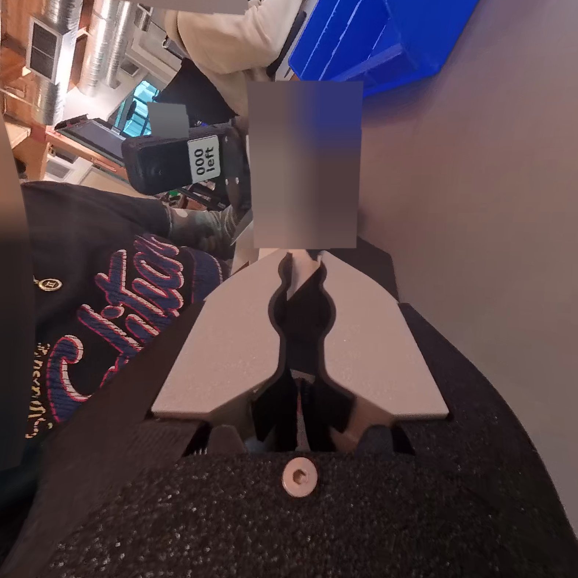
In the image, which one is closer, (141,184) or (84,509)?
(84,509)

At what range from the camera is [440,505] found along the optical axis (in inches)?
1.88

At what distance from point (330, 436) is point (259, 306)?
0.169 m

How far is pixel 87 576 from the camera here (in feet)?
0.143

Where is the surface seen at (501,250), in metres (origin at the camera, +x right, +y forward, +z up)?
(0.130, 0.173, 0.025)

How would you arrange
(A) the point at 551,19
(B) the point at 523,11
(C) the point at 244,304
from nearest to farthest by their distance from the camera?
(C) the point at 244,304 → (A) the point at 551,19 → (B) the point at 523,11

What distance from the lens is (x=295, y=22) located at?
79.9cm

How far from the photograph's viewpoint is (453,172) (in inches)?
8.80

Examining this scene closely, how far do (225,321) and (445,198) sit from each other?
8.23 inches

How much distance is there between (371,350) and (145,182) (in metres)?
0.238

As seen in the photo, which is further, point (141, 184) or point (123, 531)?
point (141, 184)

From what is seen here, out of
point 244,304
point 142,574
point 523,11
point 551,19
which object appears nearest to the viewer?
point 142,574

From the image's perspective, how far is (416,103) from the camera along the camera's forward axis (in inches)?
11.53

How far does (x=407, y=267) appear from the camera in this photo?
23.0 centimetres

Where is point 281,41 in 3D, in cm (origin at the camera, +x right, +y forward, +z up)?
(-2.1, 80.4, 70.6)

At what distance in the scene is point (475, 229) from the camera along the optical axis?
0.629 feet

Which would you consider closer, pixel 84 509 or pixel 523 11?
pixel 84 509

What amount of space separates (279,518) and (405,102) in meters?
0.378

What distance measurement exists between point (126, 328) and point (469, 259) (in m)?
0.291

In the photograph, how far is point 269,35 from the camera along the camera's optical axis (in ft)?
2.553

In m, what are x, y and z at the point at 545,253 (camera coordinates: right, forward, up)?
(0.140, 0.153, 0.020)

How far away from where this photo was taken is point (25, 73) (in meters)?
4.334

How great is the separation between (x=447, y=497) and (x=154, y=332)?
0.938 ft
